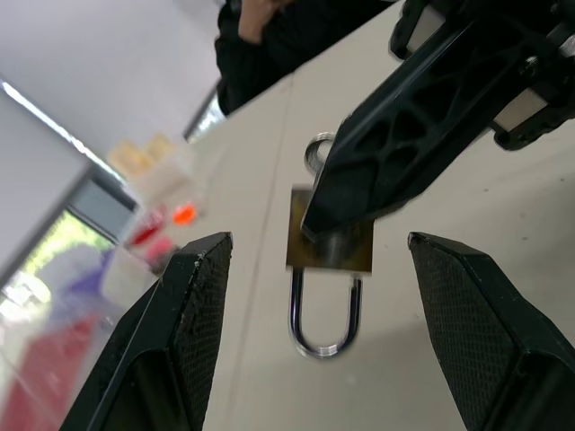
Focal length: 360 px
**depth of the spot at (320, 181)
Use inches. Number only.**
3.7

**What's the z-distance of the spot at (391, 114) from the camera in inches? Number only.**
3.4

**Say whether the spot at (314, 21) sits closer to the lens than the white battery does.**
no white battery visible

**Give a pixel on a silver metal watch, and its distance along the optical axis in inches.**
no silver metal watch visible

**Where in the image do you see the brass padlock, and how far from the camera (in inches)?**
(330, 244), 4.1 inches

